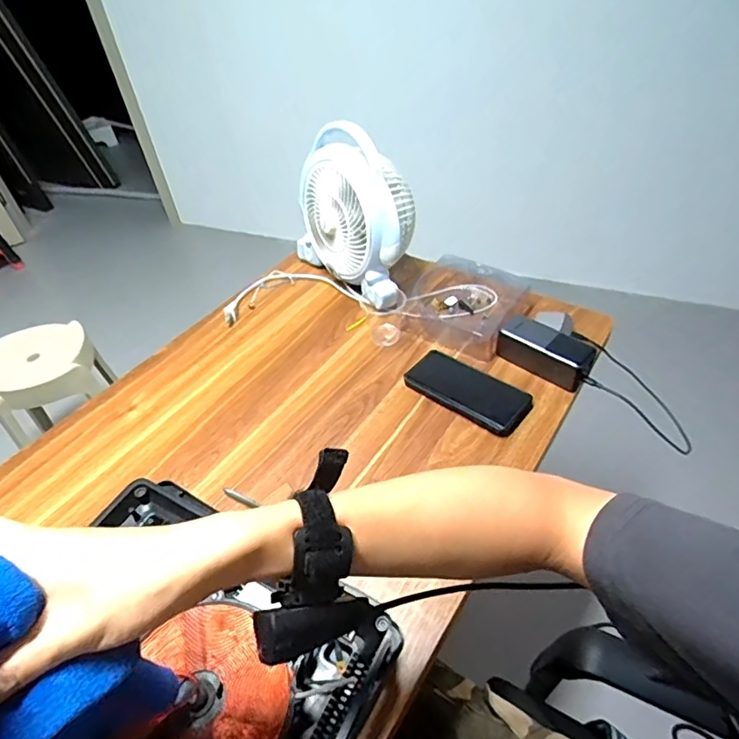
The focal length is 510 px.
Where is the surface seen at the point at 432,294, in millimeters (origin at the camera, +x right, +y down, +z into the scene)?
(113, -134, 910)

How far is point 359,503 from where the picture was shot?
0.32 m

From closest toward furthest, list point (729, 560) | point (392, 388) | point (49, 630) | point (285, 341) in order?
point (49, 630) < point (729, 560) < point (392, 388) < point (285, 341)

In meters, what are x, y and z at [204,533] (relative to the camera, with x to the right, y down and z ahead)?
(-0.094, 0.094, 0.291)

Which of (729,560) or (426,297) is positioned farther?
(426,297)

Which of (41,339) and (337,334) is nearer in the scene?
(337,334)

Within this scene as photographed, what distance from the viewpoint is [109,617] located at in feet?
0.84

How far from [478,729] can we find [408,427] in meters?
0.35

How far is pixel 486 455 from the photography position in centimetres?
63.5

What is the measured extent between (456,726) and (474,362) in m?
0.46

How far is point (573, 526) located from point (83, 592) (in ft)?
0.96

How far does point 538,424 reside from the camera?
68.2 cm

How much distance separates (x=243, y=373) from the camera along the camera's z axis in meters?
0.78

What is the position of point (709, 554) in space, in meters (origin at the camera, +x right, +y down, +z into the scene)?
(0.193, 0.105, 0.288)

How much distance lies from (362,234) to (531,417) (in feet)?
1.30

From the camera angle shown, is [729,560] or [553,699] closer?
[729,560]

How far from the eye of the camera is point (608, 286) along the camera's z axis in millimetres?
1945

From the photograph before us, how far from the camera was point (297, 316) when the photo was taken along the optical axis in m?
0.88

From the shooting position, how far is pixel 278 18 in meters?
1.75

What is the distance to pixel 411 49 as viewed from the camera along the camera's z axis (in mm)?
1327

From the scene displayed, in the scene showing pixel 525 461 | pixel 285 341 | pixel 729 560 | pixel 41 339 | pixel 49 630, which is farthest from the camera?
pixel 41 339

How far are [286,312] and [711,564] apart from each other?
727 mm

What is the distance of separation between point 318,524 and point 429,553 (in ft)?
0.26
